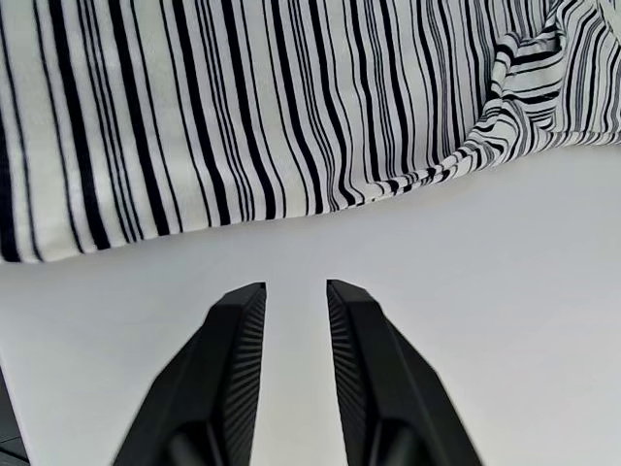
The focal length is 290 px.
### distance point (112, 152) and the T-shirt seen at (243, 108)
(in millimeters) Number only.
54

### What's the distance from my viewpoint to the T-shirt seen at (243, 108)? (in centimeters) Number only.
12.6

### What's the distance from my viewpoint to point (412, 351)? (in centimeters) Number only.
6.4

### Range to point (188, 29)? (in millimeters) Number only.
113

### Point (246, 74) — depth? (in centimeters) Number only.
12.5

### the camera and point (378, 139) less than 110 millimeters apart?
no

